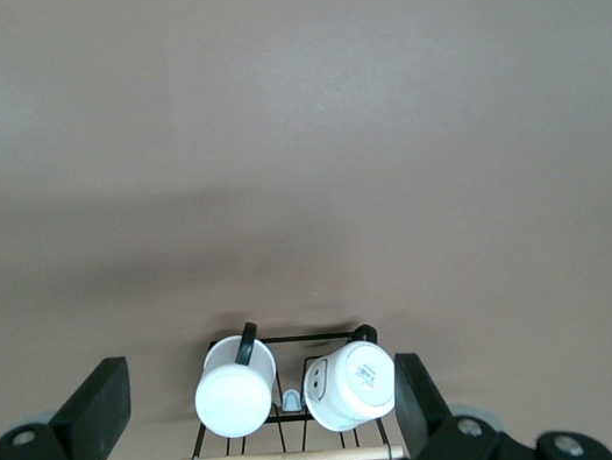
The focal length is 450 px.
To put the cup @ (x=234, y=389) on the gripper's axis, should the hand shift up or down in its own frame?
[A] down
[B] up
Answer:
[A] down
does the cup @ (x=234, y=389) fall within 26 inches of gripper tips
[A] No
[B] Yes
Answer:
[B] Yes
